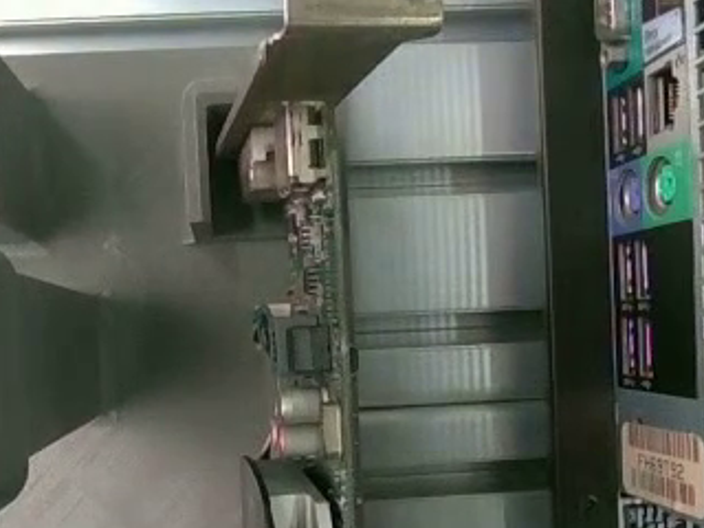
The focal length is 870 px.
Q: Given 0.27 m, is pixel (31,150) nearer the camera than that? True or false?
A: True.
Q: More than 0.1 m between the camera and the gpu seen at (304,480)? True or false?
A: True.
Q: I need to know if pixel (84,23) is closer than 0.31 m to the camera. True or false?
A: True.
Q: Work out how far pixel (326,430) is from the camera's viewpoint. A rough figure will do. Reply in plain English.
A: 0.14 m or so.
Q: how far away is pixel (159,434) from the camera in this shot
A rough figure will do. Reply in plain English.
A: Pixel (159,434) sits about 0.22 m away.
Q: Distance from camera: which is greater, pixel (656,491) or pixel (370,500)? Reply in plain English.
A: It's pixel (370,500).
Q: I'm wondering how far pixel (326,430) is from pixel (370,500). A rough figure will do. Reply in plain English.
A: It's about 0.09 m.
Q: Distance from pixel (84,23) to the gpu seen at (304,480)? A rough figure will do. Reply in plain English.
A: approx 0.14 m
